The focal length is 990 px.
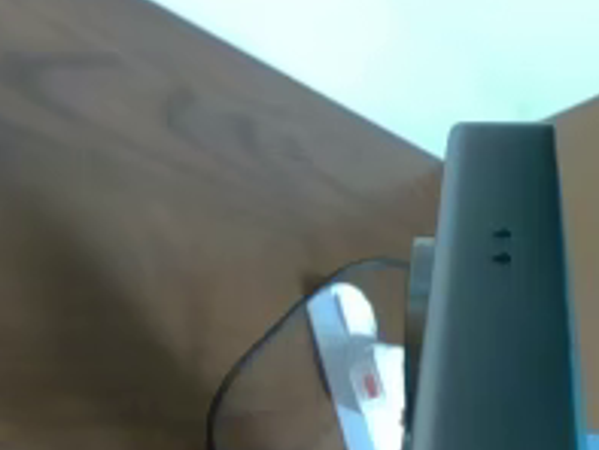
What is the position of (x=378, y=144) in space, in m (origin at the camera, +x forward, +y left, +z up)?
(1.030, -0.084, 0.082)

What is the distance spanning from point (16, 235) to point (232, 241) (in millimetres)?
198

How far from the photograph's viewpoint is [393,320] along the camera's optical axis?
2.930 ft

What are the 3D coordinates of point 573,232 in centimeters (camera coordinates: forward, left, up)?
(109.9, -31.2, -0.7)

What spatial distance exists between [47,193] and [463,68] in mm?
511

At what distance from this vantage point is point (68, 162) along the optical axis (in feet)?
1.928

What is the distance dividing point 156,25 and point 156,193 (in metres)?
0.142

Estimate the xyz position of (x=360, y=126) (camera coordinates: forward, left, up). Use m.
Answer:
(0.996, -0.064, 0.097)

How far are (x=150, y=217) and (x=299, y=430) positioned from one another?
0.571ft

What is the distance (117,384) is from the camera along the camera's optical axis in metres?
0.547

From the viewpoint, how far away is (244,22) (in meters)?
0.795

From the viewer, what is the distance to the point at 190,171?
69.4cm

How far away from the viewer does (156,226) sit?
0.634 meters

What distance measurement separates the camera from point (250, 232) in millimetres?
730

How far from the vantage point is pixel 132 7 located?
71.1cm

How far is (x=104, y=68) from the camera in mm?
654
